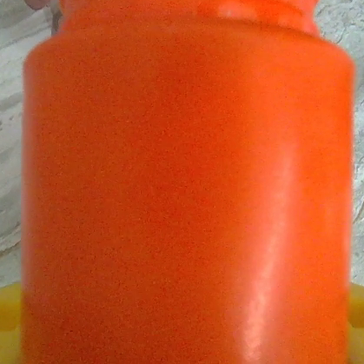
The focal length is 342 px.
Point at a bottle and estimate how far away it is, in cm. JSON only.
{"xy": [186, 164], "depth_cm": 4.6}
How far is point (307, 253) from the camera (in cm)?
4.9
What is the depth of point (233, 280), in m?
0.046
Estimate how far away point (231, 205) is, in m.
0.046
